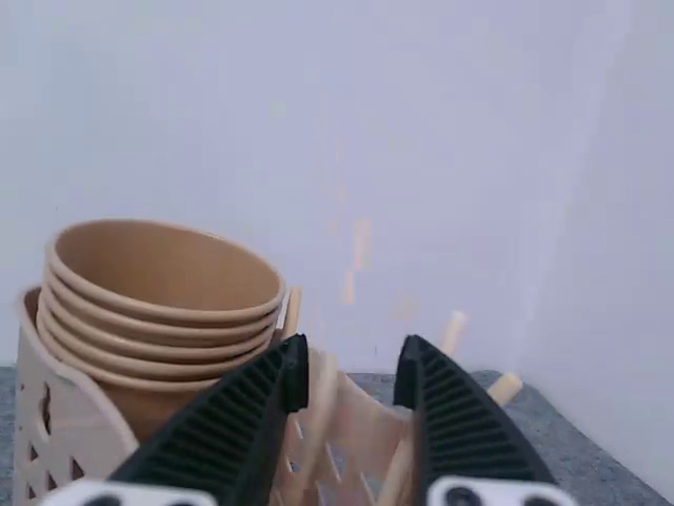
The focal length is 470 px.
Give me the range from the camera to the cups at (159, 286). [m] 0.18 m
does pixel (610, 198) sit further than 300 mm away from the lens yes
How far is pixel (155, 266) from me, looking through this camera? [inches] 7 in
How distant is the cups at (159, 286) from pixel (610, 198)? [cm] 49 cm
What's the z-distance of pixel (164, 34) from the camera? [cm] 36 cm
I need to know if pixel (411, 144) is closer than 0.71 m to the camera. yes
